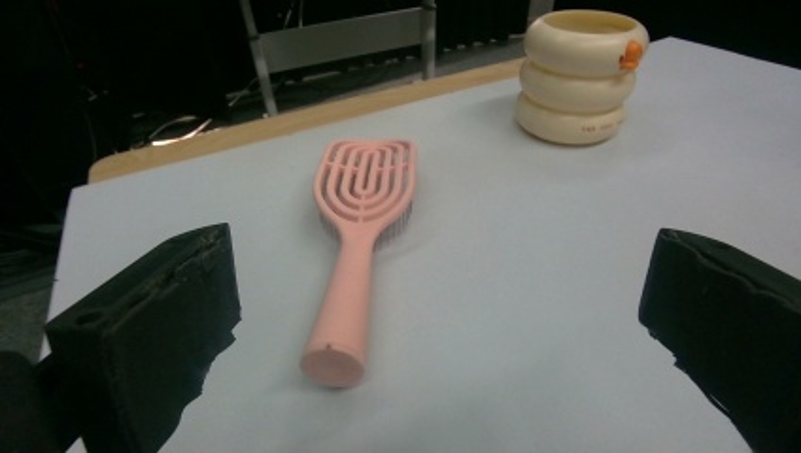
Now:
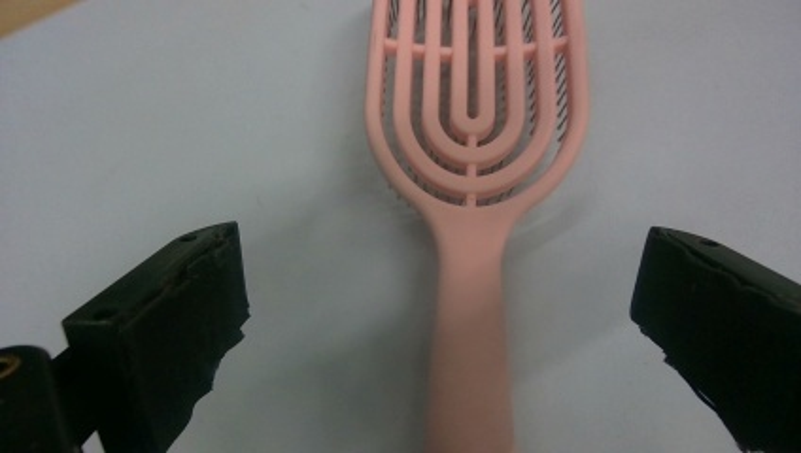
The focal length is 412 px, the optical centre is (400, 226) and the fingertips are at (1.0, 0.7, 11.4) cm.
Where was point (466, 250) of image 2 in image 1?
[355, 239]
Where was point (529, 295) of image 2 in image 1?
[393, 278]
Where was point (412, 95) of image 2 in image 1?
[337, 183]
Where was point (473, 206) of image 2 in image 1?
[361, 222]
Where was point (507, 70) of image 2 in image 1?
[382, 175]
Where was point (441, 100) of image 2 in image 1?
[350, 184]
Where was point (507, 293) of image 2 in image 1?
[381, 278]
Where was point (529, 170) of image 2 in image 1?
[388, 207]
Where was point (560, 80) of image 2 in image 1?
[403, 177]
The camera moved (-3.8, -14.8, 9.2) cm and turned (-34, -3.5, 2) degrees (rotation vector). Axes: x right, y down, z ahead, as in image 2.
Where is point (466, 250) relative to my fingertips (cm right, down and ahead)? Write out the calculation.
Match in image 1: (355, 239)
Lens distortion: small
With the camera's turn undone = (355, 239) rotated by (34, 3.5, -2) degrees = (371, -31)
Disparity in y = -31 − 250 = -281 px
Pixels from centre = -31 − 226 = -257 px
Depth = (focal length × move down − pixels from centre × move ahead) / disparity = (412 × (-14.8) − (-257) × 9.2) / (-281) = (-6097.6 − (-2364.4)) / (-281) = -3733.2 / (-281) = 13.3 cm
Right of the camera = (x − centre x) × depth / focal length = (466 − 400) × 13.3 / 412 = 2.1 cm
Down from the camera = (y − centre y) × depth / focal length = (250 − 226) × 13.3 / 412 = 0.8 cm
From the fingertips = (right, down, depth) − fingertips = (2.1, 0.8, 13.3) − (1.0, 0.7, 11.4) = (1.1, 0.1, 1.9) cm
Between the fingers? no
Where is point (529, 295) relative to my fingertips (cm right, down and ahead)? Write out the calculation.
Match in image 1: (393, 278)
Lens distortion: small
With the camera's turn undone = (393, 278) rotated by (34, 3.5, -2) degrees = (417, 17)
Disparity in y = 17 − 295 = -278 px
Pixels from centre = 17 − 226 = -209 px
Depth = (focal length × move down − pixels from centre × move ahead) / disparity = (412 × (-14.8) − (-209) × 9.2) / (-278) = (-6097.6 − (-1922.8)) / (-278) = -4174.8 / (-278) = 15.0 cm
Right of the camera = (x − centre x) × depth / focal length = (529 − 400) × 15.0 / 412 = 4.7 cm
Down from the camera = (y − centre y) × depth / focal length = (295 − 226) × 15.0 / 412 = 2.5 cm
From the fingertips = (right, down, depth) − fingertips = (4.7, 2.5, 15.0) − (1.0, 0.7, 11.4) = (3.7, 1.8, 3.6) cm
Between the fingers? no
